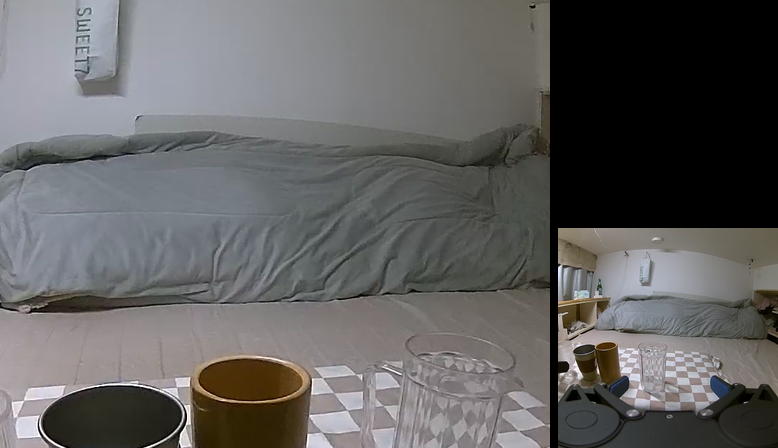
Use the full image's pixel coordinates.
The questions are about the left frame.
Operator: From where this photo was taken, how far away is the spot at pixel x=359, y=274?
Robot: 122.5 cm
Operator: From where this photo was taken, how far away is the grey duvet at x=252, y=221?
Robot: 119.7 cm
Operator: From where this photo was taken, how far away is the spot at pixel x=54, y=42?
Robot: 135.5 cm
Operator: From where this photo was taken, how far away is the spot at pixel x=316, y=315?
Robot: 107.3 cm
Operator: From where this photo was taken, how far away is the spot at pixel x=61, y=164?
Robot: 125.5 cm
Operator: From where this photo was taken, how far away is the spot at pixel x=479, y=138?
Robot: 170.9 cm
